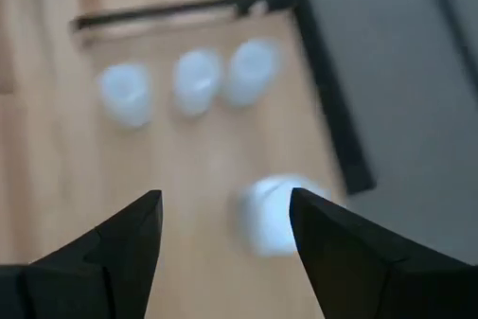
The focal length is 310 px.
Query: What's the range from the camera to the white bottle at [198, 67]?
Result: Roughly 0.22 meters
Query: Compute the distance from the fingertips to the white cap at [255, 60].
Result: Roughly 0.15 meters
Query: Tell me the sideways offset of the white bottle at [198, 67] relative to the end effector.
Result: Left 0.01 meters
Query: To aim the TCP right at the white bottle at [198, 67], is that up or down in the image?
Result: Up
